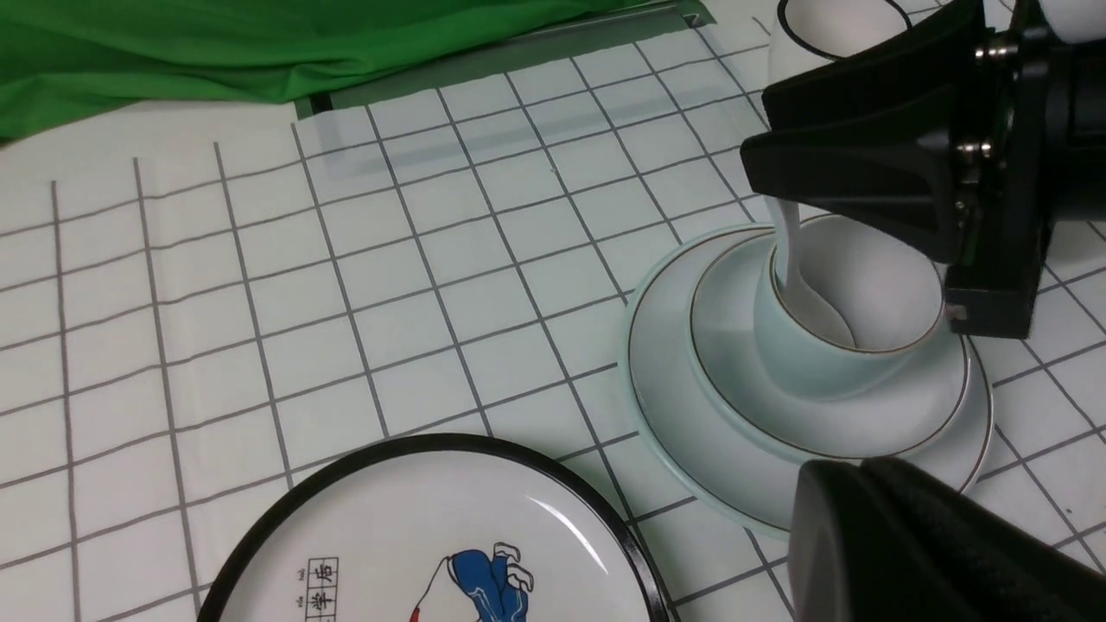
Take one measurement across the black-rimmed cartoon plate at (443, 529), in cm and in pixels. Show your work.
Actual span ≈ 15.8 cm
Edge pixels: (251, 528), (626, 528)
Span in the image = 626 − 251 = 375 px
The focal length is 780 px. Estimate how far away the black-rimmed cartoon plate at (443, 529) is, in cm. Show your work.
Distance = focal length × actual span / span in the image = 780 × 15.8 / 375 = 32.9 cm
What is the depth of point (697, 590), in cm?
34.5
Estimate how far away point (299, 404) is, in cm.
38.7
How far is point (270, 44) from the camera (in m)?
0.50
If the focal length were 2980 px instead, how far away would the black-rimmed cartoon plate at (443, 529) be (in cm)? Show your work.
Distance = focal length × actual span / span in the image = 2980 × 15.8 / 375 = 125.6 cm
